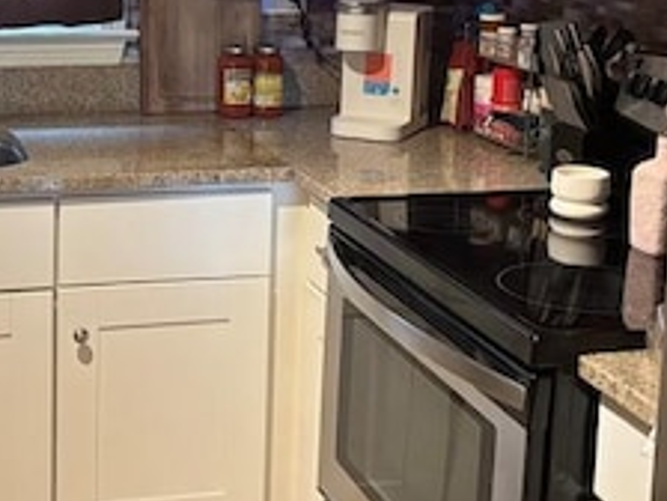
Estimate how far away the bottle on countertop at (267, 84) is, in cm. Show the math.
Opposite edges: (269, 45), (269, 116)
Physical span ~ 16.9 cm
Apparent span = 116 - 45 = 71 px
Focal length ~ 1390 px
Depth = focal length * physical span / apparent span = 1390 * 16.9 / 71 = 330.9 cm
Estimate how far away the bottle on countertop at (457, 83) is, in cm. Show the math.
Opposite edges: (464, 24), (455, 129)
Physical span ~ 23.9 cm
Apparent span = sqrt((464 - 455)**2 + (129 - 24)**2) = 105 px
Depth = focal length * physical span / apparent span = 1390 * 23.9 / 105 = 316.4 cm
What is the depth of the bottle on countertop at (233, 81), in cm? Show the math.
Opposite edges: (236, 45), (235, 117)
Physical span ~ 17.1 cm
Apparent span = sqrt((236 - 235)**2 + (117 - 45)**2) = 72 px
Depth = focal length * physical span / apparent span = 1390 * 17.1 / 72 = 330.1 cm
